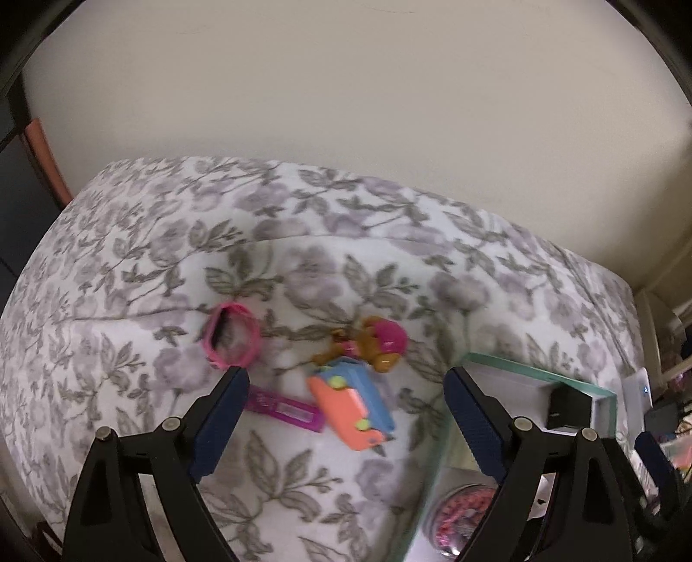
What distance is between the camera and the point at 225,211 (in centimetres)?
31.5

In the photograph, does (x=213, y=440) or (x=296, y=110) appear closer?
(x=213, y=440)

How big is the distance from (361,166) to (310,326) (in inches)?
10.17

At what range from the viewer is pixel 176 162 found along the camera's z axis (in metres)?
0.396

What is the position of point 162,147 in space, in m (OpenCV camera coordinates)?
(-0.403, -0.332, 0.414)

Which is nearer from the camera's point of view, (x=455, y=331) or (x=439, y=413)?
(x=439, y=413)

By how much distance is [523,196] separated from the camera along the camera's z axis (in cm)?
30.9

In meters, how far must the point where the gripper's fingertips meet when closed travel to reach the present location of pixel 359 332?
0.085

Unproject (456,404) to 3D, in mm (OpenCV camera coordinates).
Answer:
(47, 45, 98)

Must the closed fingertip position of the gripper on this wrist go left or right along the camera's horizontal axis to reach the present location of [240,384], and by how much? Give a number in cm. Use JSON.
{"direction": "left", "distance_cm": 4.4}

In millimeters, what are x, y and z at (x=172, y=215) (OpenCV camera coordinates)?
(-250, -119, 315)

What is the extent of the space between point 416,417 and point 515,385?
0.107m

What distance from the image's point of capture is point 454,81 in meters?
0.224

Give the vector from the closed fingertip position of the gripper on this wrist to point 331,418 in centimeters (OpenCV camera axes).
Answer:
(-0.9, 5.0, 4.1)

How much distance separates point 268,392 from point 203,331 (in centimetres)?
9.2

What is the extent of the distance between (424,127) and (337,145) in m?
0.130

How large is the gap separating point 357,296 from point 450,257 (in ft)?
0.399

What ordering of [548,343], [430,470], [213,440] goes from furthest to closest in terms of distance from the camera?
[548,343], [430,470], [213,440]

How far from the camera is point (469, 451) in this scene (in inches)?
7.11

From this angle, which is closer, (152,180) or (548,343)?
(548,343)

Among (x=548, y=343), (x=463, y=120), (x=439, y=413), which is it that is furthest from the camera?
(x=463, y=120)

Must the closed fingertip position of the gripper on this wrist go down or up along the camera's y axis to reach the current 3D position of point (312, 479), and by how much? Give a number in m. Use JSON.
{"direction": "down", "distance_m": 0.108}

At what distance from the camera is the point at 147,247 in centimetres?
28.5

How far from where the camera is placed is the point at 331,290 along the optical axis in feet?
0.840

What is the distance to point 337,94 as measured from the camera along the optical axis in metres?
0.284

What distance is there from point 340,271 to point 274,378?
0.396 ft

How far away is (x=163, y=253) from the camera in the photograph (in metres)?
0.279
